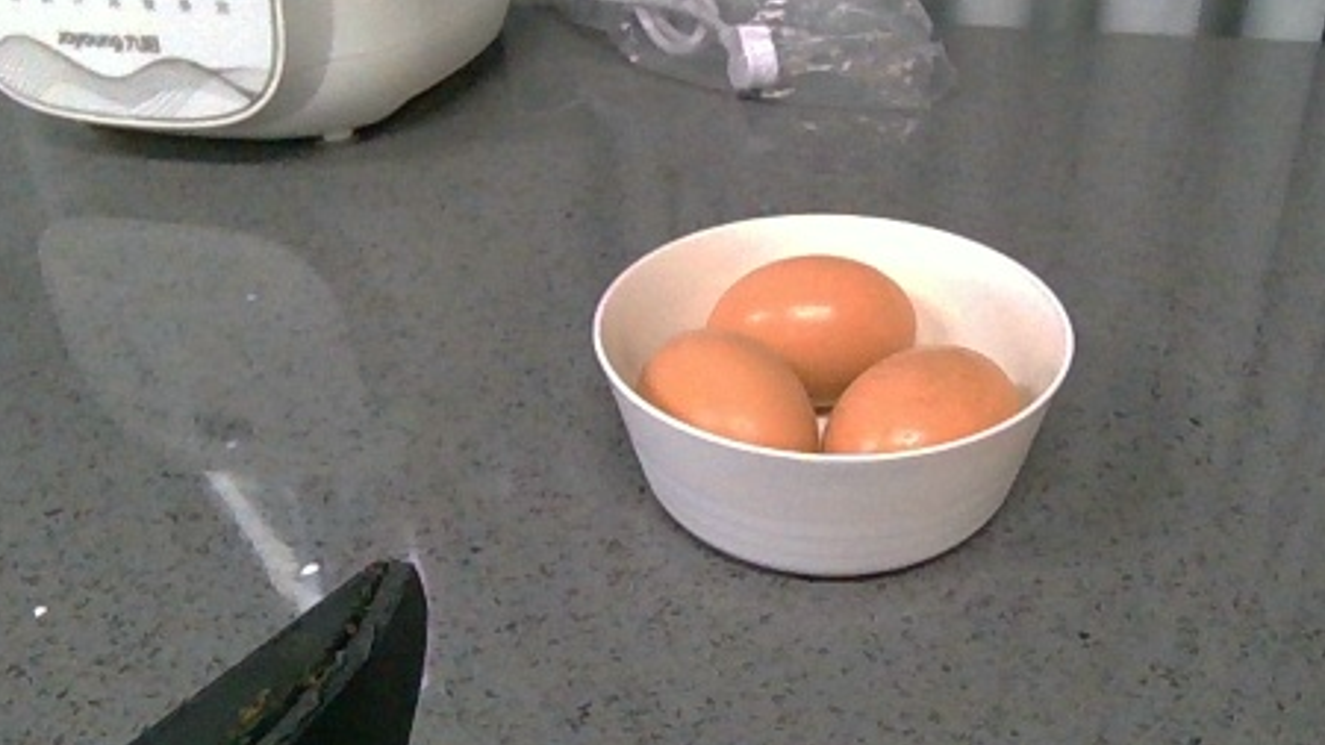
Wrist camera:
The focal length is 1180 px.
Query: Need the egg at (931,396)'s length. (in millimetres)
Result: It comes to about 44 millimetres.
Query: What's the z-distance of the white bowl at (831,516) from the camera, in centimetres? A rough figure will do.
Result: The white bowl at (831,516) sits about 26 centimetres away.
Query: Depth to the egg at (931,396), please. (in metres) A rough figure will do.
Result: I'd say 0.27 metres.
